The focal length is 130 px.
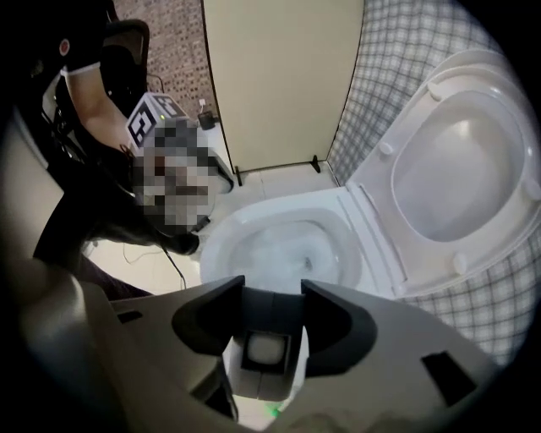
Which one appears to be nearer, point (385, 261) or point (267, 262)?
point (385, 261)

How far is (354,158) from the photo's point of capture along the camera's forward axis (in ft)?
2.271

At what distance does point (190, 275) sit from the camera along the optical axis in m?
0.601

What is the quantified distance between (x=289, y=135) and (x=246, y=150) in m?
0.335

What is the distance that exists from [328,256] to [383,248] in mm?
197

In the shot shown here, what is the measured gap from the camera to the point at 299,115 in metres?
0.724

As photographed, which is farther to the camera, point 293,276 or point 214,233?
point 293,276

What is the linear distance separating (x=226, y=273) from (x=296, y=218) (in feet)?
0.849

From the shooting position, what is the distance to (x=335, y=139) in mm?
908

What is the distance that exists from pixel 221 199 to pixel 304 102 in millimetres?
889

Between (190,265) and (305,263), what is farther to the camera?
(190,265)

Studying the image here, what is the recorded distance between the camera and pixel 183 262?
62.9cm

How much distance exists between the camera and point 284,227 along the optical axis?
453 millimetres

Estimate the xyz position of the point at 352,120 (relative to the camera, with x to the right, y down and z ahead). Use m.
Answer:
(0.538, -0.626, 0.645)

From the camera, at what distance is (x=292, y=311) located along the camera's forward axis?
0.243ft

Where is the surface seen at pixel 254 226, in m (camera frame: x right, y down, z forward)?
(-0.048, 0.033, 0.360)

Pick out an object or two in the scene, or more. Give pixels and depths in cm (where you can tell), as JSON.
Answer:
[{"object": "pale handle", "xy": [264, 351]}, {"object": "bowl", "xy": [254, 227], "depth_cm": 36.3}]

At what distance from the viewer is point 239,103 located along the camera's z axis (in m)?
0.589
